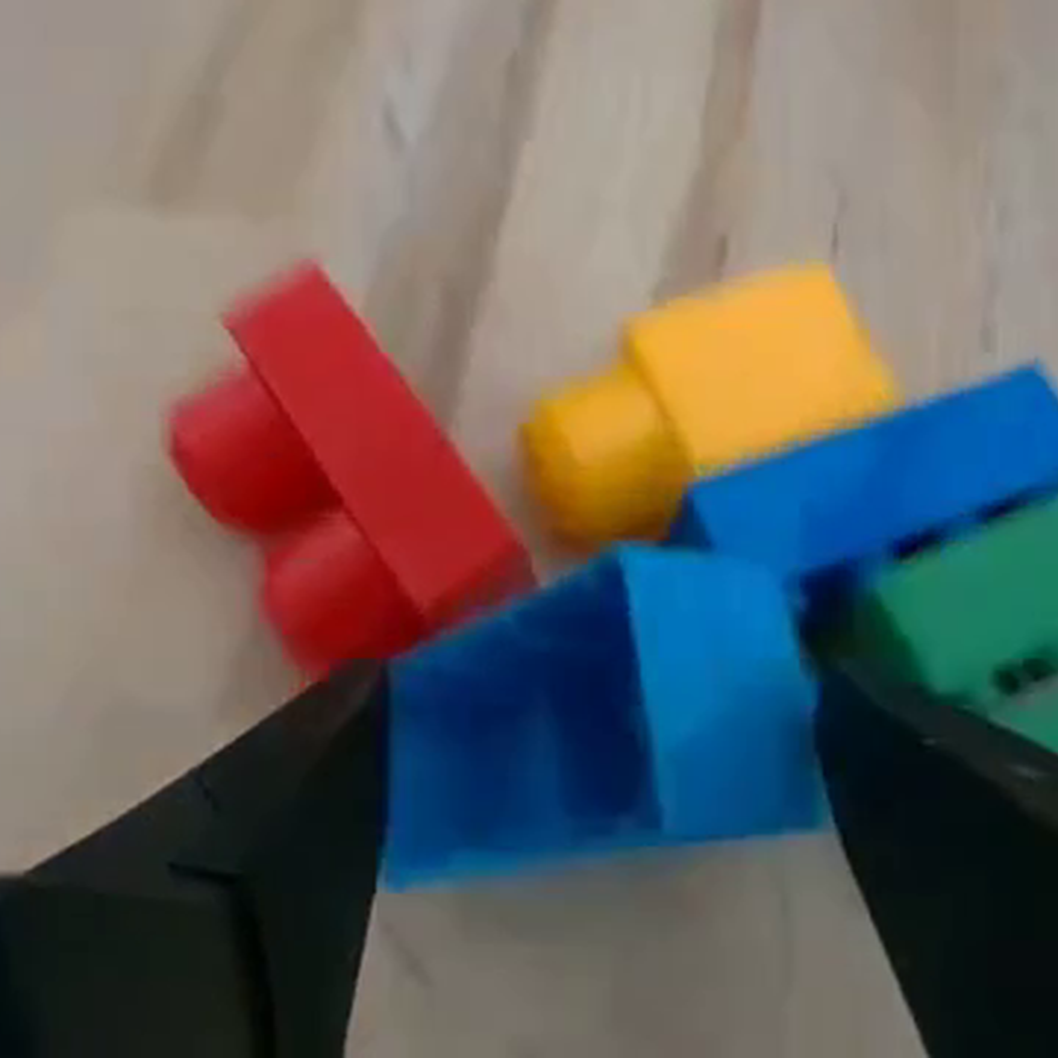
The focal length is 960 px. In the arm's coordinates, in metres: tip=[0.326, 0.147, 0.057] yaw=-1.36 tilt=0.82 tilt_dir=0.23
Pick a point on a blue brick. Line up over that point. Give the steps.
Blue brick: pixel (656, 648)
Going straight down, the gripper lands at: (612, 695)
Error right in the picture ≈ 0.004 m
Error up in the picture ≈ 0.004 m
Picture right, in the arm's axes = (cos(yaw), sin(yaw)) = (cos(-1.36), sin(-1.36)) = (0.209, -0.978)
Picture up, in the arm's axes = (-sin(yaw), cos(yaw)) = (0.978, 0.209)
Move = error right * picture right + error up * picture up = 0.004 * (0.209, -0.978) + 0.004 * (0.978, 0.209) = (0.005, -0.003) m
Target = tip + move = (0.326, 0.147) + (0.005, -0.003) = (0.331, 0.144) m
Distance to move = sqrt(0.005^2 + (-0.003)^2) = 0.006 m
Lined up before the move (within 0.02 m)? 0.006 < 0.02, so yes
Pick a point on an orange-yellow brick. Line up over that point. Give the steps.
Orange-yellow brick: pixel (747, 368)
Going straight down, the gripper lands at: (612, 695)
Error right in the picture ≈ 0.025 m
Error up in the picture ≈ 0.061 m
Picture right, in the arm's axes = (cos(yaw), sin(yaw)) = (cos(-1.36), sin(-1.36)) = (0.209, -0.978)
Picture up, in the arm's axes = (-sin(yaw), cos(yaw)) = (0.978, 0.209)
Move = error right * picture right + error up * picture up = 0.025 * (0.209, -0.978) + 0.061 * (0.978, 0.209) = (0.065, -0.012) m
Target = tip + move = (0.326, 0.147) + (0.065, -0.012) = (0.391, 0.135) m
Distance to move = sqrt(0.065^2 + (-0.012)^2) = 0.066 m
Lined up before the move (within 0.02 m)? 0.066 >= 0.02, so no
